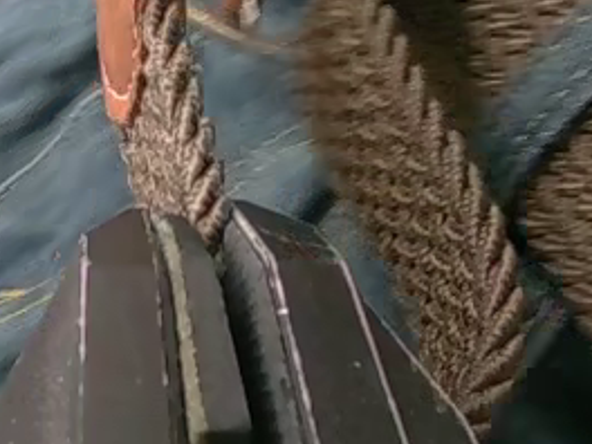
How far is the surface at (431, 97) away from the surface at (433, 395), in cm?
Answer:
5.8 cm.
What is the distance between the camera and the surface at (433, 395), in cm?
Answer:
6.9 cm.
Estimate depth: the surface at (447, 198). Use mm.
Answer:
112 mm.
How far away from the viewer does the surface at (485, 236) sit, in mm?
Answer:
109 mm.
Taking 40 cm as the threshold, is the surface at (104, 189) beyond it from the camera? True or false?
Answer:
False.
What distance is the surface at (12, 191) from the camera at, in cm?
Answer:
23.5 cm.
